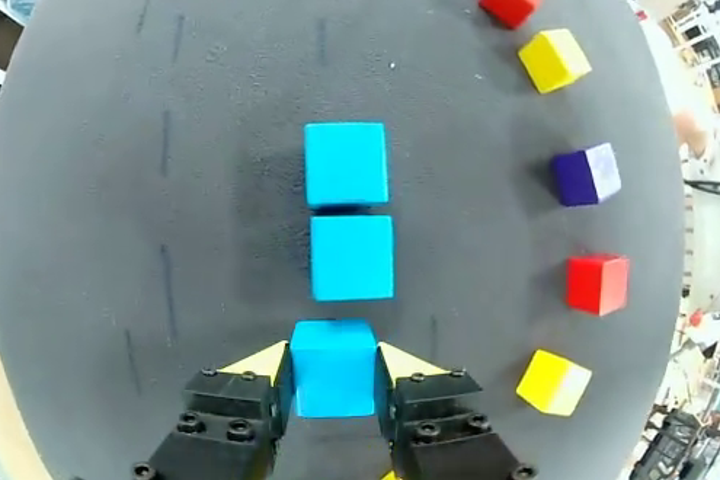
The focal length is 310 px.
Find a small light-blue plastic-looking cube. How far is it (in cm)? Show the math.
Location: (345, 152)
Opposite edges: (345, 122), (347, 205)
Size in the image = √((347 − 345)² + (205 − 122)²) = 83 px
True size ≈ 3.1 cm
Depth = focal length × true size / size in the image = 310 × 3.1 / 83 = 11.6 cm
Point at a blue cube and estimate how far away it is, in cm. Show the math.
Location: (352, 246)
Opposite edges: (352, 215), (352, 300)
Size in the image = 300 − 215 = 85 px
True size ≈ 3.1 cm
Depth = focal length × true size / size in the image = 310 × 3.1 / 85 = 11.3 cm
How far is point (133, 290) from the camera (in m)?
0.135
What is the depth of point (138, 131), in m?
0.135
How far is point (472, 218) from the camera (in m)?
0.142
